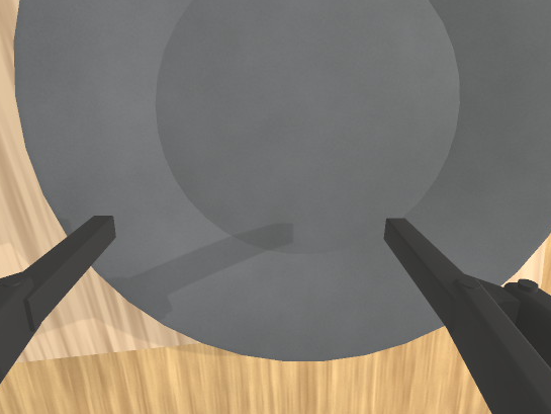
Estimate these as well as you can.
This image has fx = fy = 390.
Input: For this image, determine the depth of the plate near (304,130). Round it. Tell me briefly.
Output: Around 17 cm.
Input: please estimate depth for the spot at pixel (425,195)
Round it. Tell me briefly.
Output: About 18 cm.
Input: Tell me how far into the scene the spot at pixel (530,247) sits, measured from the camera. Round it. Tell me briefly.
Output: That's 17 cm.
